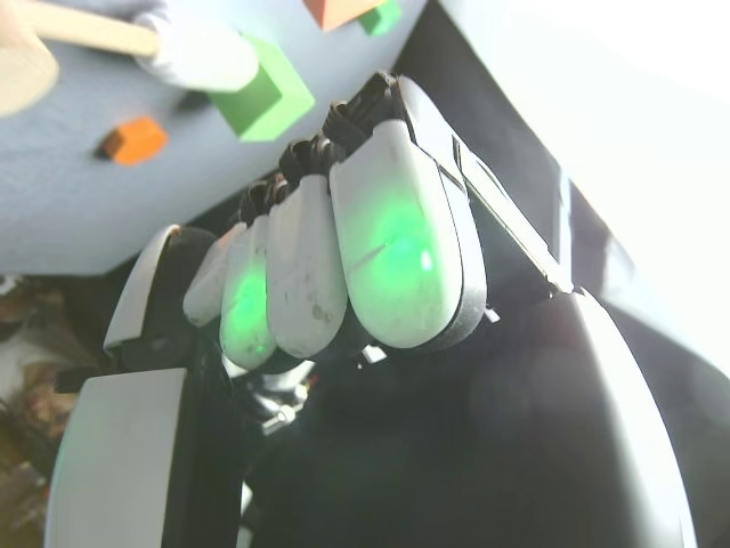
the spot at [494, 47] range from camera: 0.572m.
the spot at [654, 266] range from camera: 0.652m.
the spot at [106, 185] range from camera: 0.420m.
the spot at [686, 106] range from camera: 0.493m.
